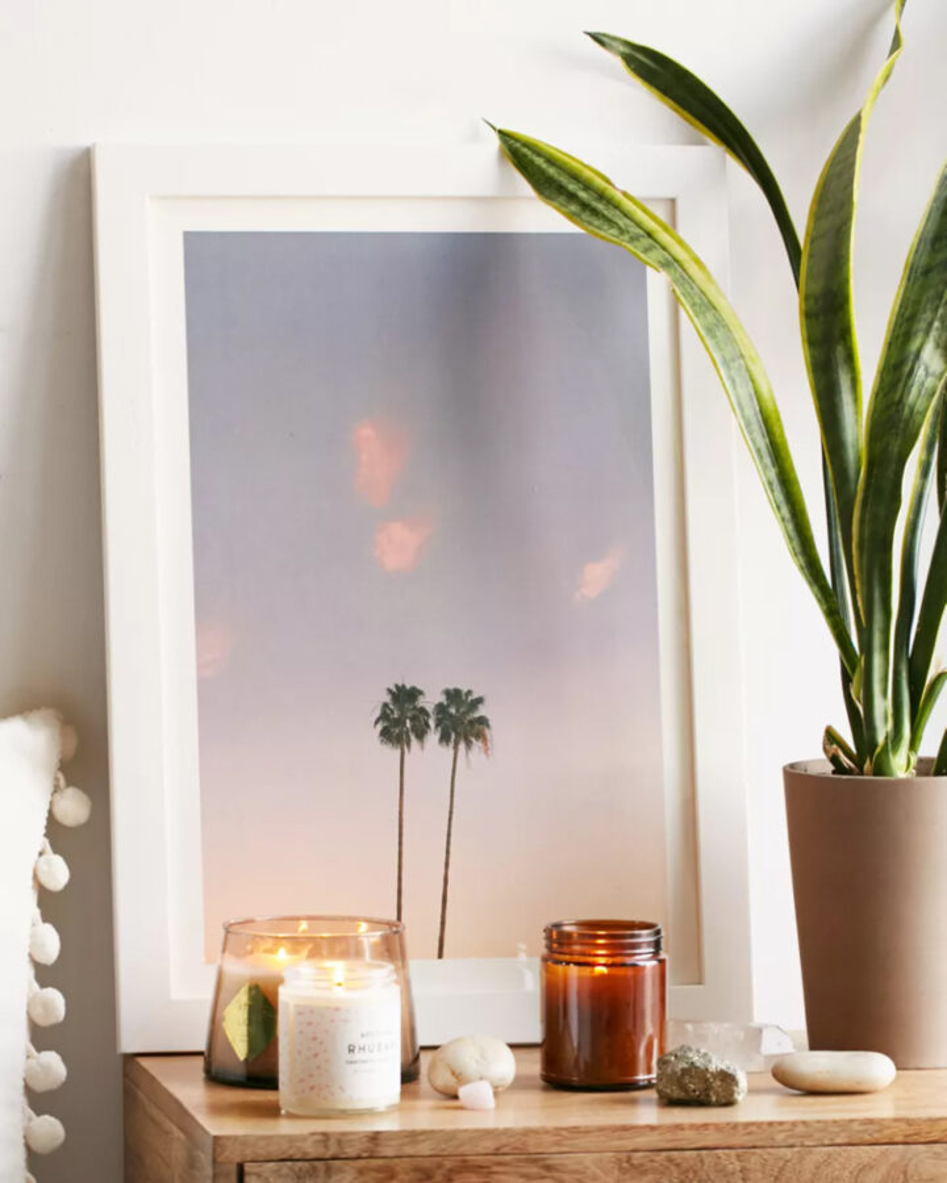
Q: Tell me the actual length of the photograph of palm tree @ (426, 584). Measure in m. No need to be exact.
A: Somewhere around 0.43 m.
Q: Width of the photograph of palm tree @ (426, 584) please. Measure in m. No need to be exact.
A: 0.28 m
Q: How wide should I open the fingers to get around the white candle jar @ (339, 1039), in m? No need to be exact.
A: I'd put it at 0.06 m.
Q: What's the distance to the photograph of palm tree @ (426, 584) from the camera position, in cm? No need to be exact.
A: Its depth is about 139 cm.
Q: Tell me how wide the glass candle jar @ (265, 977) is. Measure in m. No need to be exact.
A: That'd be about 0.12 m.
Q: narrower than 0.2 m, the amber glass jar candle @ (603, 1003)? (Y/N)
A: Y
